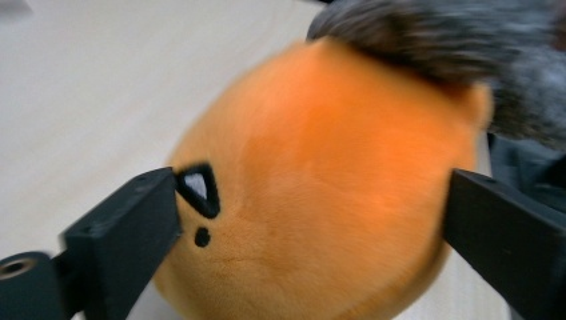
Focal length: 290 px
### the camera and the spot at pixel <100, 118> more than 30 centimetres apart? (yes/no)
no

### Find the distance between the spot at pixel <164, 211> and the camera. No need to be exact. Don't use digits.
eight centimetres

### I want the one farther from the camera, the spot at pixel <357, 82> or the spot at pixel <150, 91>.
the spot at pixel <150, 91>

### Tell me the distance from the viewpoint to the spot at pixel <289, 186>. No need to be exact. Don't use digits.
eight centimetres

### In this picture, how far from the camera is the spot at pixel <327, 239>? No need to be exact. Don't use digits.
nine centimetres

